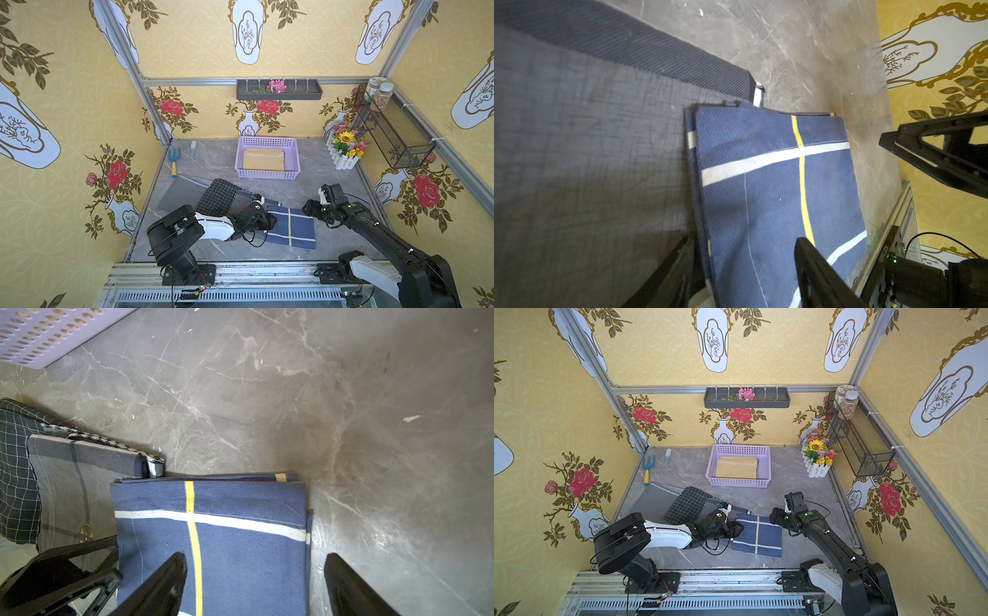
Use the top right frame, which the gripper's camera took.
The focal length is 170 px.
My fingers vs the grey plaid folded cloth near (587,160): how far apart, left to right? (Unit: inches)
2.6 inches to the left
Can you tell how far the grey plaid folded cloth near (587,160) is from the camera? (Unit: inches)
2.9 inches
